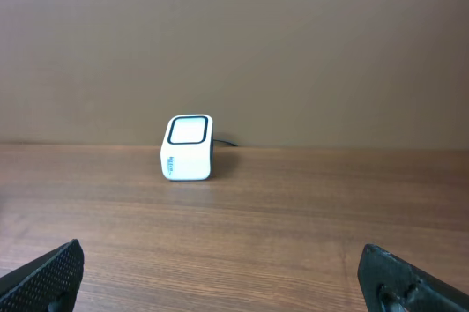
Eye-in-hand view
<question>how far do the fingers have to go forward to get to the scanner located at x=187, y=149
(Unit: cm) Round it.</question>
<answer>Approximately 39 cm.</answer>
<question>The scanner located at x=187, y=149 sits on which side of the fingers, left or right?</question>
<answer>Should be left.</answer>
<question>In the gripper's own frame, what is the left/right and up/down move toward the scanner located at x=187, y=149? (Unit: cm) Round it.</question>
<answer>It's 6 cm left and 13 cm down.</answer>
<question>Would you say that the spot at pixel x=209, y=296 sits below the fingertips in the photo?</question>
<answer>Yes.</answer>
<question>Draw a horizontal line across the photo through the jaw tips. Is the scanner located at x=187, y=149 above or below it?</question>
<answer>The scanner located at x=187, y=149 appears above the jaw tips in the photo.</answer>
